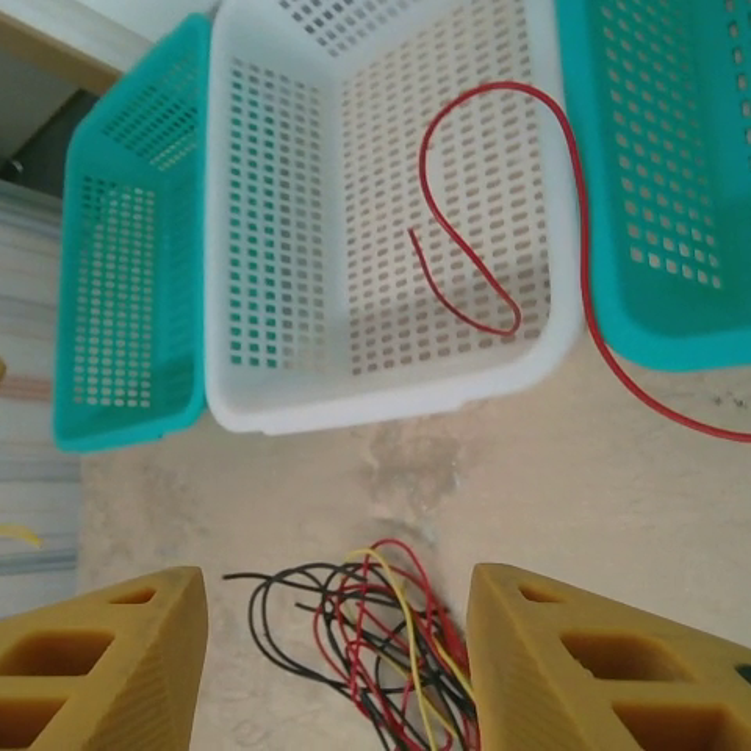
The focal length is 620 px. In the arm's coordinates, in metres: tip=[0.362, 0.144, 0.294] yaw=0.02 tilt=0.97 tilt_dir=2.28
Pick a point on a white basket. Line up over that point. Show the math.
White basket: pixel (329, 332)
Going straight down, the gripper lands at: (744, 536)
Offset right in the picture ~ -0.255 m
Offset up in the picture ~ 0.147 m
Picture right, in the arm's axes = (cos(yaw), sin(yaw)) = (cos(0.02), sin(0.02)) = (1.000, 0.020)
Picture up, in the arm's axes = (-sin(yaw), cos(yaw)) = (-0.020, 1.000)
Move = offset right * picture right + offset up * picture up = -0.255 * (1.000, 0.020) + 0.147 * (-0.020, 1.000) = (-0.258, 0.142) m
New position = tip + move = (0.362, 0.144) + (-0.258, 0.142) = (0.104, 0.286) m
Length of the move = sqrt((-0.258)**2 + 0.142**2) = 0.294 m
Lined up to begin with (within 0.02 m)? 0.294 >= 0.02, so no
